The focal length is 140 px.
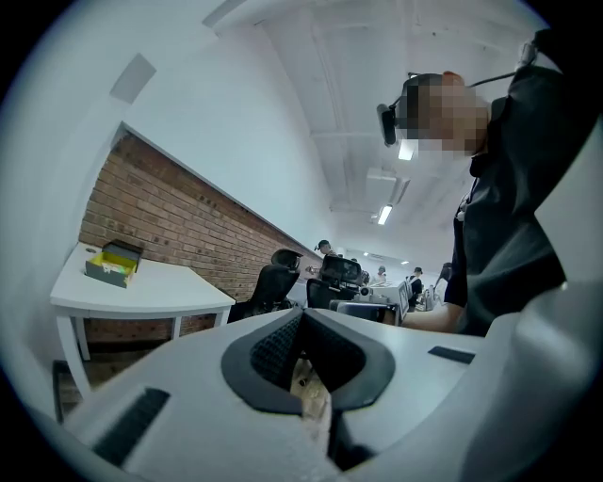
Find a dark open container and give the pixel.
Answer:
[114,263]

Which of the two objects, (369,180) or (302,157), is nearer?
(302,157)

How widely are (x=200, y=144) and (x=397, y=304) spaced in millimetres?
1320

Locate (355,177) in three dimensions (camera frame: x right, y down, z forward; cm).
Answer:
(133.8, -152.5, 316.7)

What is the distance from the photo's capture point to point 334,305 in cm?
19.6

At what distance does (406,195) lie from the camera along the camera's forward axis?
316.5cm

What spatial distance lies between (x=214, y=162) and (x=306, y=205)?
1924 mm

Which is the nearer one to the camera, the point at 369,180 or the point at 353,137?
the point at 353,137

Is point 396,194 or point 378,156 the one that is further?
point 396,194

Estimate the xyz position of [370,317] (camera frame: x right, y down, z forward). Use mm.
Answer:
(111, 122, 196)

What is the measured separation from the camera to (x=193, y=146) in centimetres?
74.4

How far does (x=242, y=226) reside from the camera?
1559mm

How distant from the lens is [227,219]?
1.352 metres

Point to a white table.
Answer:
(165, 293)

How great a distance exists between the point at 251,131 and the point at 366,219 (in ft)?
14.845

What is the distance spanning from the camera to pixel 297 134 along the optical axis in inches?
74.42

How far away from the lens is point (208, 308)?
61.5cm

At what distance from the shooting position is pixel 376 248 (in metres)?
4.399

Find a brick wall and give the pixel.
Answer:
(161, 221)

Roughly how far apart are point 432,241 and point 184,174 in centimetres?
597.6
